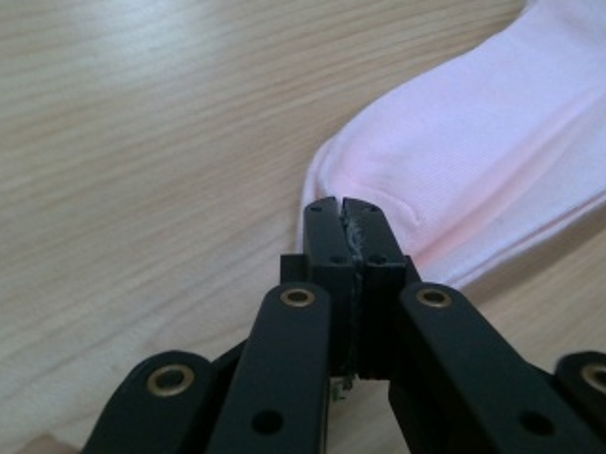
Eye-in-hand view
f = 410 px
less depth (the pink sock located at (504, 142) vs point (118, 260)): point (118, 260)
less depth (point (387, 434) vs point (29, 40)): point (387, 434)
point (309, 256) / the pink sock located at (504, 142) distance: 0.087 m
